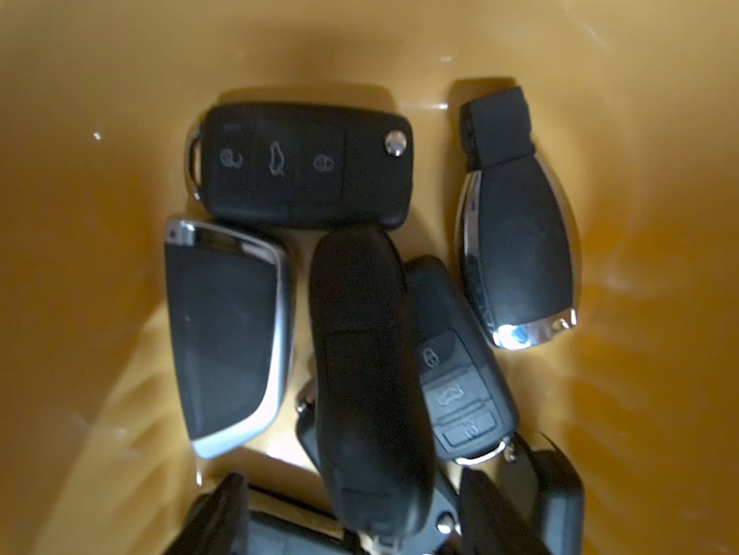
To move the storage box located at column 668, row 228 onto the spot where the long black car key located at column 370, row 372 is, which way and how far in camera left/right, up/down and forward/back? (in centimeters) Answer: 7.9 cm to the left, 3.5 cm down, 0.4 cm back
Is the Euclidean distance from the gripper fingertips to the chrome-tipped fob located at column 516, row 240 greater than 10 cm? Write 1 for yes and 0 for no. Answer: 0
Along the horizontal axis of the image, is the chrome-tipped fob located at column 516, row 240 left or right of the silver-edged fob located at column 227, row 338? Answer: right
